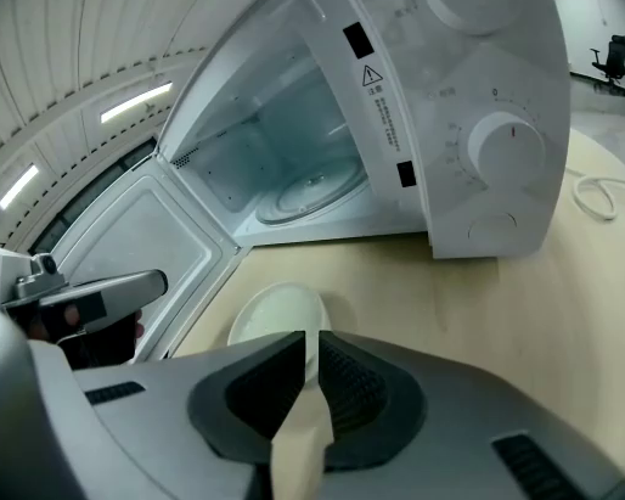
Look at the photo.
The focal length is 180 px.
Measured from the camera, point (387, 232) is 19.2 centimeters away.
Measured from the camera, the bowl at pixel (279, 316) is 15.7 centimeters away.
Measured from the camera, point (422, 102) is 7.1 centimeters away.
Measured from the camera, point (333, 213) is 22.3 centimeters away.
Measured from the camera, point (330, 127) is 35.8 centimeters away.
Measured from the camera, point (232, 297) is 29.3 centimeters away.
